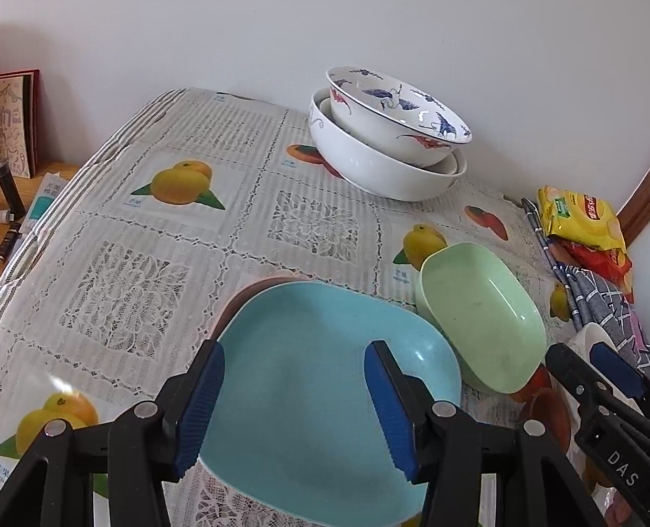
What distance is the blue plate located at (x=326, y=399) from the camera at? Give it in m.
Approximately 0.187 m.
From this vantage point, how far off is the point at (x=473, y=127)? Give it in m.
Approximately 0.449 m.
How far is the point at (x=292, y=193) from me, looking through this camera? Give it in m.
Approximately 0.310 m.
How far apart are the point at (x=355, y=224) and the blue plate located at (x=326, y=399) in real space, point to point? Give it in m.
Approximately 0.173 m.
How far does the point at (x=461, y=80) lie from the point of view of this shot? Give it in m.
Approximately 0.396 m.
Which lies at a shorter distance from the camera: the point at (x=355, y=224) or the point at (x=95, y=332)?
The point at (x=95, y=332).
